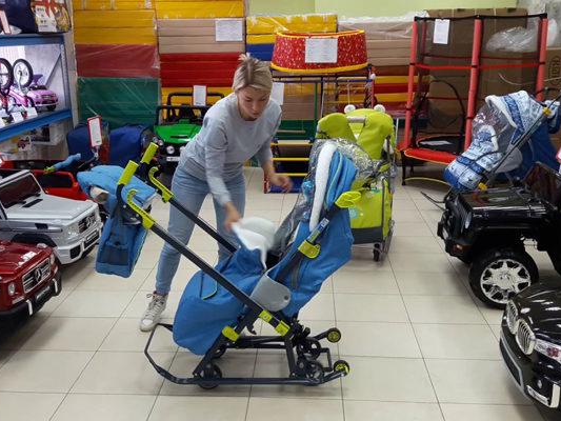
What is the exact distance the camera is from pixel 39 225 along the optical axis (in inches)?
177

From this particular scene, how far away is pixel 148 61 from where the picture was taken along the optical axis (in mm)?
7873

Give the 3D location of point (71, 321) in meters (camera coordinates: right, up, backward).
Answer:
(-1.40, -0.74, -4.11)

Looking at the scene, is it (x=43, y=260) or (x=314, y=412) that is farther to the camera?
(x=43, y=260)

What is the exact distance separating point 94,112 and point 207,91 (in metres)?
1.50

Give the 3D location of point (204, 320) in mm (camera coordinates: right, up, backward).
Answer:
(-382, -554, -3130)

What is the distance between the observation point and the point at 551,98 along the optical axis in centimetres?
726

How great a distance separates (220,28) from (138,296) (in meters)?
4.44

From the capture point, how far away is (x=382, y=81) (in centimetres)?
803

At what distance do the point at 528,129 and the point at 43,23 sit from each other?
5038 mm

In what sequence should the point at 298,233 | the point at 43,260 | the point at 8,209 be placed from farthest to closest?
the point at 8,209
the point at 43,260
the point at 298,233

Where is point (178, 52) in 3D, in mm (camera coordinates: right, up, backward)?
(-1308, 2029, -7945)

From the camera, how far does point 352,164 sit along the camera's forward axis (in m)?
3.11

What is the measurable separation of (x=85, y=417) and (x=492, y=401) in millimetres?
2077

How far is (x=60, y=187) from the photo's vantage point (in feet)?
17.7

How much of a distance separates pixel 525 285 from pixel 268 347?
188 centimetres

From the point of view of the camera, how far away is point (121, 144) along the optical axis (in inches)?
273

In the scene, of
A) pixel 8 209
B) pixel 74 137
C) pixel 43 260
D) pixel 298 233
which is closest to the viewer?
pixel 298 233

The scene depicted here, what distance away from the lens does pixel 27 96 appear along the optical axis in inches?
273

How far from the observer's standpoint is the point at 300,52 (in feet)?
21.0

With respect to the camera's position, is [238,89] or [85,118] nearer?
[238,89]

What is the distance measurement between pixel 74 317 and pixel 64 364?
620 mm

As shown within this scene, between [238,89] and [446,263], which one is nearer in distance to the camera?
[238,89]
